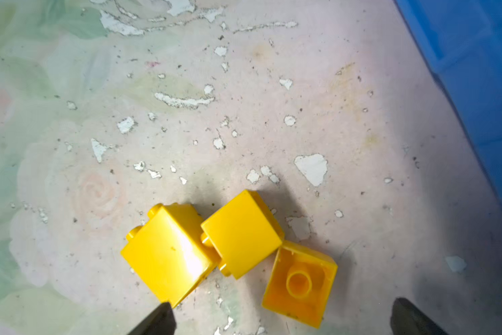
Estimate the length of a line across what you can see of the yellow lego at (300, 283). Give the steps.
Physical size ≈ 3.2 cm
Opposite edges: (271, 274), (329, 293)
Size in the image = √((329 - 271)² + (293 - 274)²) = 61 px
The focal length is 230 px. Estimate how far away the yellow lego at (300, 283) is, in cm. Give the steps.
Depth = focal length · physical size / size in the image = 230 · 3.2 / 61 = 12.1 cm
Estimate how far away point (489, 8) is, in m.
0.104
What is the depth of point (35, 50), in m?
0.163
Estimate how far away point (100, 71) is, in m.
0.159
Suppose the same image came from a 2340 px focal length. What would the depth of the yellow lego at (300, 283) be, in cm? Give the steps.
Depth = focal length · physical size / size in the image = 2340 · 3.2 / 61 = 122.8 cm
